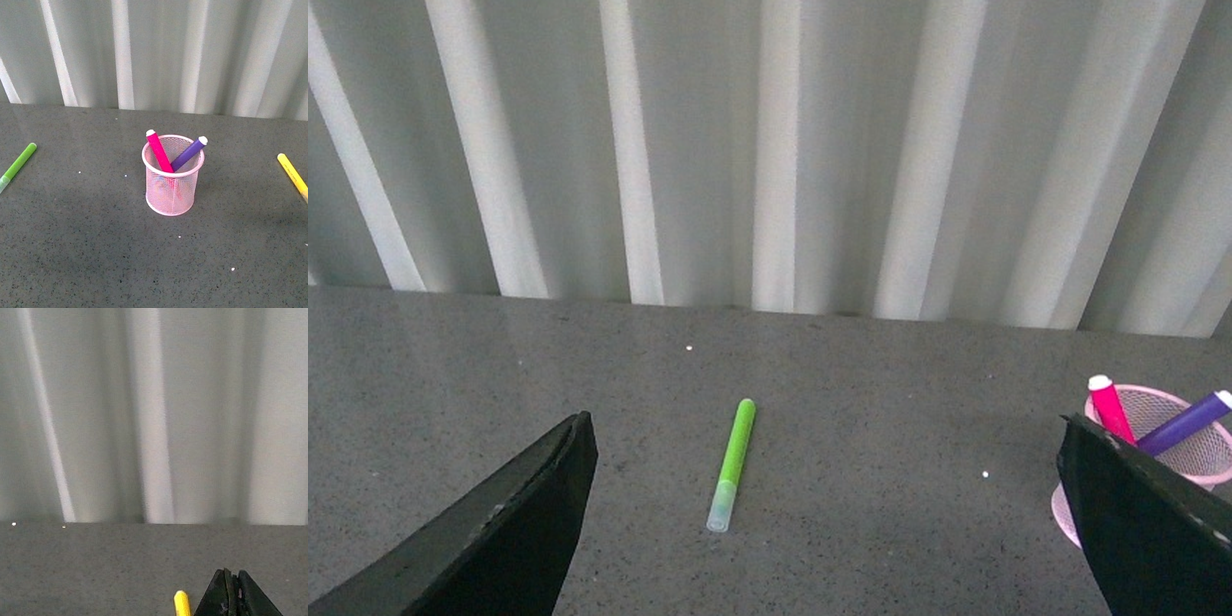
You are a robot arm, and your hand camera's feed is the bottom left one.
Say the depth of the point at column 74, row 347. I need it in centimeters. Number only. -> 51
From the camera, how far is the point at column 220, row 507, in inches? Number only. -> 25
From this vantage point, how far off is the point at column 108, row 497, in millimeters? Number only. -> 630
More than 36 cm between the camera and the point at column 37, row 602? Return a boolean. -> True
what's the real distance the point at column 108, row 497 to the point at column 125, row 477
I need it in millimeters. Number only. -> 41
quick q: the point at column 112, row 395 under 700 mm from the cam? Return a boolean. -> True
